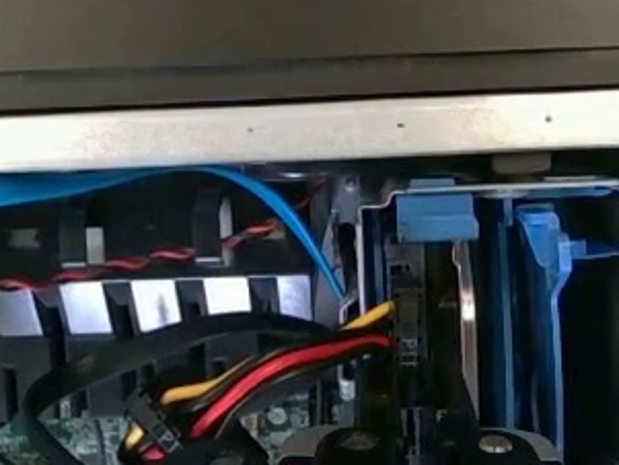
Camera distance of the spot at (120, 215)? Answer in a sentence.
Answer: It's about 22.3 centimeters away.
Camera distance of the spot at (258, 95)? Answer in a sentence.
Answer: It's about 15.2 centimeters away.
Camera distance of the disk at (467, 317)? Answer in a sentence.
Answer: It's about 17.7 centimeters away.
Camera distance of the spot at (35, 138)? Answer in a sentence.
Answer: It's about 15.6 centimeters away.
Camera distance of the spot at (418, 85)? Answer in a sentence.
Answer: It's about 15.0 centimeters away.
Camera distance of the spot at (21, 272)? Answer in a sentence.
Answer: It's about 23.1 centimeters away.
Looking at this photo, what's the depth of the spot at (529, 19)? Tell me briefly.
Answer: 14.7 centimeters.
